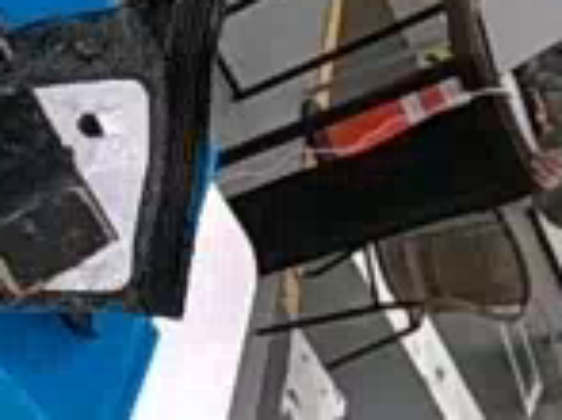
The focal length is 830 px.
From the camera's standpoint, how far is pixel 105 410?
1.401ft

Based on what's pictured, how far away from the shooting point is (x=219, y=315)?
72.6 cm

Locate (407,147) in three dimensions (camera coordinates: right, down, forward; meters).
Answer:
(0.287, -0.152, 2.022)

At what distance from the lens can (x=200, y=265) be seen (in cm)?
72.0

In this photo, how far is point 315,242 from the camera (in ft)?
6.578

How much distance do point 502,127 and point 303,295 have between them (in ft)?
4.194

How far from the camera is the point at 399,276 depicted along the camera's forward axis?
2658 millimetres

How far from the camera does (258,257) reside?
205.5 centimetres

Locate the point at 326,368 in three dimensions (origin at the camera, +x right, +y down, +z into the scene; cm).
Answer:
(14.5, 55.1, 301.0)

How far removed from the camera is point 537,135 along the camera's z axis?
1.839 m

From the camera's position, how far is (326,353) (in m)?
3.055

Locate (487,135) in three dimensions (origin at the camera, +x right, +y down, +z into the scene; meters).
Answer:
(0.454, -0.172, 1.959)

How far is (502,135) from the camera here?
6.271ft
